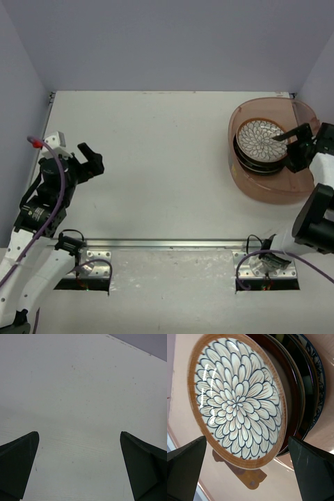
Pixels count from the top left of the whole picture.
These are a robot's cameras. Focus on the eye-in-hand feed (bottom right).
Distance of the petal plate at pixel x=238, y=396 relative to point x=253, y=475? I need it in cm.
Best guess: 17.1 centimeters.
Which one is less deep in the scene, point x=199, y=444 or point x=216, y=446?
The nearer one is point x=199, y=444.
Taking 50 centimeters as the threshold, is the petal plate at pixel x=238, y=396 beyond it from the camera?
no
What's the spatial distance between point x=216, y=446 and point x=323, y=443? I need it in cm.
It comes to 19.6 centimeters.
which is nearer, point x=233, y=404 or point x=253, y=475
Point x=233, y=404, by the look of it.
please estimate depth for point x=323, y=443
I need it in cm.
Estimated at 23.3 centimeters.
Point x=307, y=471 further away than point x=202, y=360?
no
